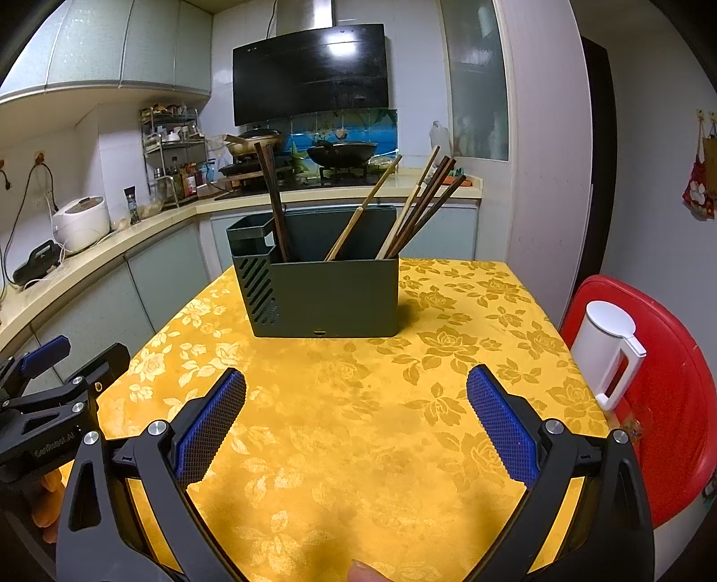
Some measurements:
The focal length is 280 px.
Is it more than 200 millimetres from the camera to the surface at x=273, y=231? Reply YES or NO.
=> YES
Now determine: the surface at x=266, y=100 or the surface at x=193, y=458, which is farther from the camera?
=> The surface at x=266, y=100 is the more distant one.
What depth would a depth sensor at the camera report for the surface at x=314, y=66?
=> The depth is 1048 millimetres.
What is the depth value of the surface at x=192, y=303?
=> The depth is 485 millimetres.
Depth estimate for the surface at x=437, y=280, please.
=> It's about 513 millimetres away.
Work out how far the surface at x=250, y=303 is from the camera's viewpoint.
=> Estimated at 360 millimetres.
